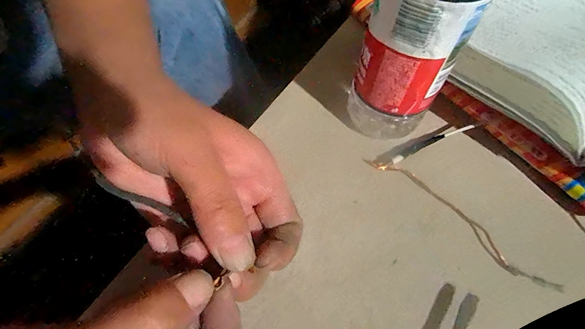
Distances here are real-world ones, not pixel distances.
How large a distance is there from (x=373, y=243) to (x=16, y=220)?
574 millimetres

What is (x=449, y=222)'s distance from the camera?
0.225 meters

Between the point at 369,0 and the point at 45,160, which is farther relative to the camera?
the point at 45,160

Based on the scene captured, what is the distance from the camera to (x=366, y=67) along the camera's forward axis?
0.705 ft

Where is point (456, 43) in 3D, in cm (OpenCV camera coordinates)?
(9.4, -6.9, 17.5)

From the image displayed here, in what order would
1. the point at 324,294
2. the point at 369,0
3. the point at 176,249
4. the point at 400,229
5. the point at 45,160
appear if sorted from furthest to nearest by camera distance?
the point at 45,160, the point at 369,0, the point at 400,229, the point at 324,294, the point at 176,249

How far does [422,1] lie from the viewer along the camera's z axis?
15.6cm

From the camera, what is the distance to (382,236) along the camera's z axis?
0.730ft

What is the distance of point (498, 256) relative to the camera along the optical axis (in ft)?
0.689

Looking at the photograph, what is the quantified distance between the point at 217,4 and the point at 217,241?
28.6 cm

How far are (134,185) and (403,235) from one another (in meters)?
0.180

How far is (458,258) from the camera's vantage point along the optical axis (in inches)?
8.35

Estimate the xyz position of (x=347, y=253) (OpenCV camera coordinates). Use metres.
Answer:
(0.039, 0.063, 0.215)

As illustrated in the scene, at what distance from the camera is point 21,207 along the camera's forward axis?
49.3cm

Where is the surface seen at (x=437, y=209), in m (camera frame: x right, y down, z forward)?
(0.109, 0.034, 0.230)

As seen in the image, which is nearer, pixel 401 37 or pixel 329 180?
pixel 401 37

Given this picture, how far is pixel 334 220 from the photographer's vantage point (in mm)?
228

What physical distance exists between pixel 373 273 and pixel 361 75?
0.141 m

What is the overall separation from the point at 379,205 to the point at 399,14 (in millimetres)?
132

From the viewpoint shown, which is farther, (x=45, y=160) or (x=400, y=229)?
(x=45, y=160)

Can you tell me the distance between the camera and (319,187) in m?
0.241

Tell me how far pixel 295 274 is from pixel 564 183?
0.687 feet

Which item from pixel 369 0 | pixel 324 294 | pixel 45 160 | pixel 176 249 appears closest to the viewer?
pixel 176 249
